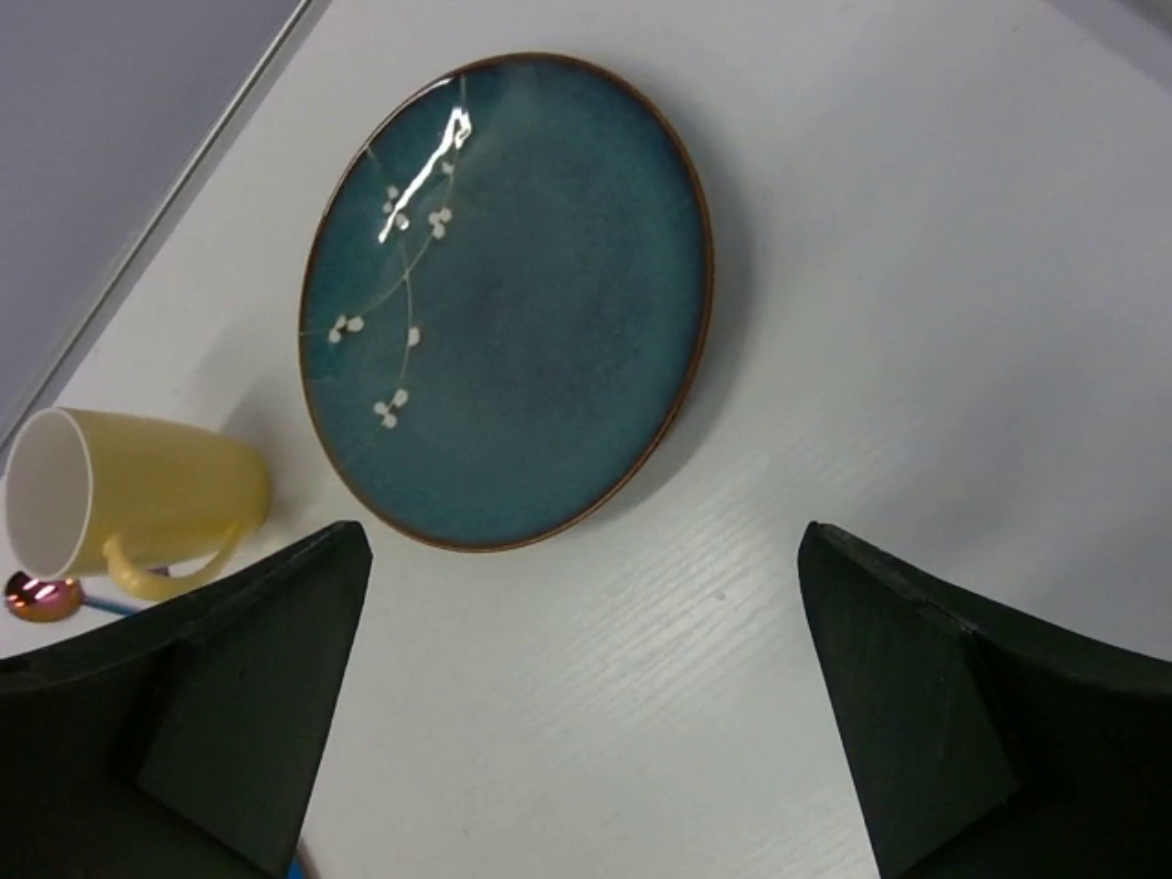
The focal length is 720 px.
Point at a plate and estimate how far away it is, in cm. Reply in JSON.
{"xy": [506, 297], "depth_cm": 32.6}
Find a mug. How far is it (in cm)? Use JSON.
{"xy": [119, 495], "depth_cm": 32.2}
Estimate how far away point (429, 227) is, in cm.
34.6
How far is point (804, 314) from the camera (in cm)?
27.1
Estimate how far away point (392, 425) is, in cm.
34.5
